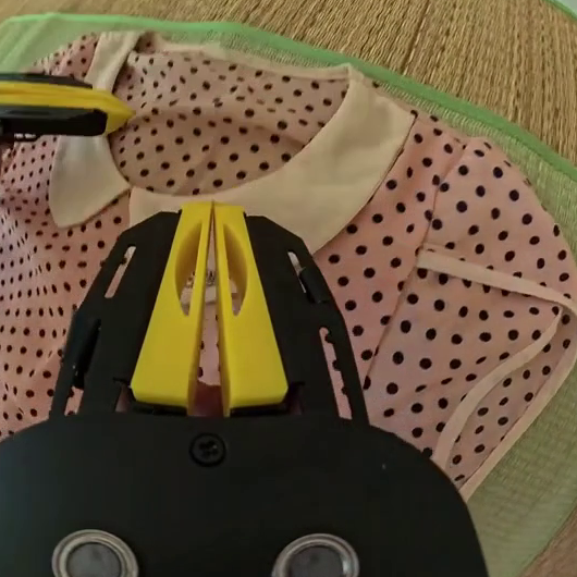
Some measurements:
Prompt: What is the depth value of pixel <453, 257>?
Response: 0.15 m

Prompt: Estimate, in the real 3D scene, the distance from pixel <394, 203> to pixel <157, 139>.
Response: 0.15 m

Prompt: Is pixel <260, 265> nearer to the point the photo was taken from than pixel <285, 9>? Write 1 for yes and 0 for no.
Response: 1

